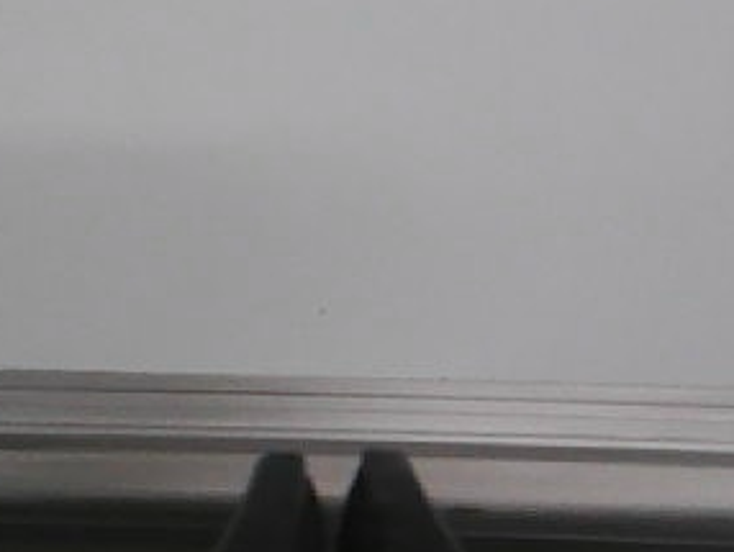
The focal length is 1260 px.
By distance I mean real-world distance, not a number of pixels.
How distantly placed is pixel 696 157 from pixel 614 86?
16 millimetres

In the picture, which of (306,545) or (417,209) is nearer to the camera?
(306,545)

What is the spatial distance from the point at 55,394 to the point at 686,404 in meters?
0.092

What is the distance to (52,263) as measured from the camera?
0.192m

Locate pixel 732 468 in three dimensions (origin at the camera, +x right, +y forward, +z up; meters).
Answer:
(0.051, 0.182, -0.027)

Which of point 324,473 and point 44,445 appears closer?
point 324,473

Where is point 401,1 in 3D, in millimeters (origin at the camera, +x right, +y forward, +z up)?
(5, 194, 43)

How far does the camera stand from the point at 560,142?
0.626 ft

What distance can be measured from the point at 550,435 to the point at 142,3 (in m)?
0.090

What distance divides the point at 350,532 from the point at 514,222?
96 mm

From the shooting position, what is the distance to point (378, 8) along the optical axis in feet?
0.635

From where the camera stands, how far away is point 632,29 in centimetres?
19.2

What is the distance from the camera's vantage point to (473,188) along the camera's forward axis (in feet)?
0.626

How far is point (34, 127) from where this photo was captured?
194mm

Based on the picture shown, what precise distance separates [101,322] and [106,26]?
0.046m

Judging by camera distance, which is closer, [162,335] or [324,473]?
[324,473]

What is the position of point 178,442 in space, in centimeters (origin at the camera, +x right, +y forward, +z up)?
(-2.7, 18.1, -2.4)

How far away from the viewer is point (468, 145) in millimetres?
191

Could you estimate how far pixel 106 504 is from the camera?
176 mm

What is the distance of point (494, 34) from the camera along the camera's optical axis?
19.2 cm

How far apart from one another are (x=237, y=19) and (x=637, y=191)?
0.067m
